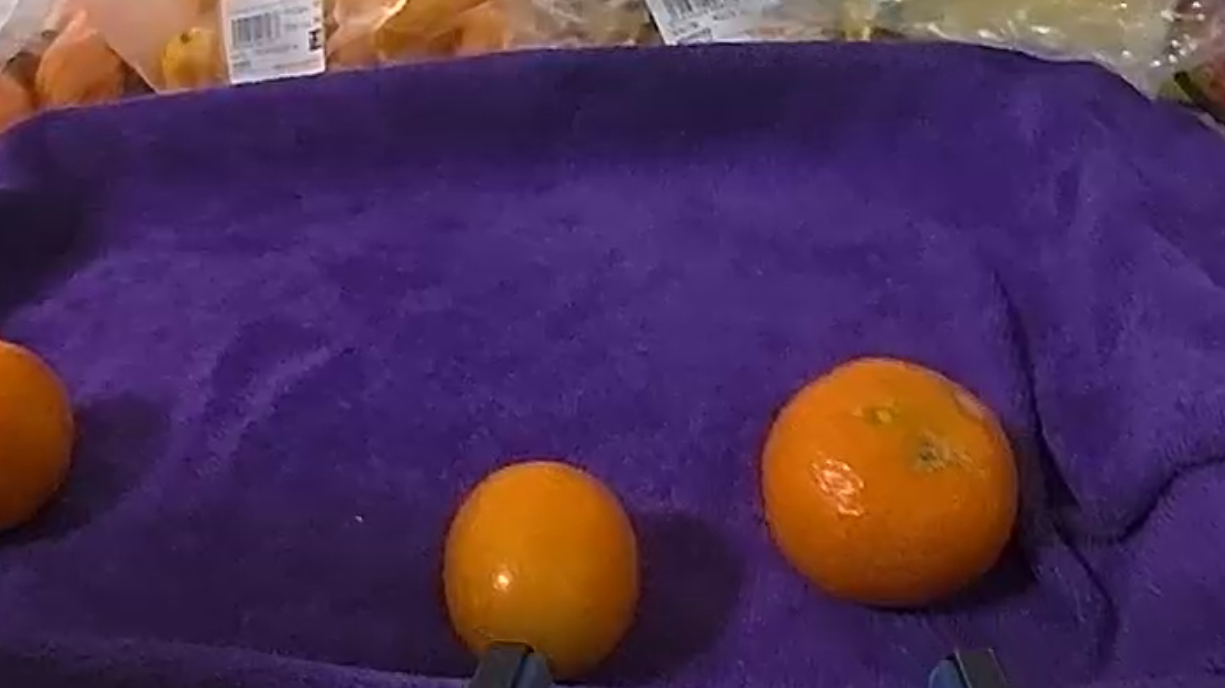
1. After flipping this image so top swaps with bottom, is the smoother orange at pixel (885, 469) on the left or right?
Right
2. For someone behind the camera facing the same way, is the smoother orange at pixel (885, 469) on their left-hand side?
No
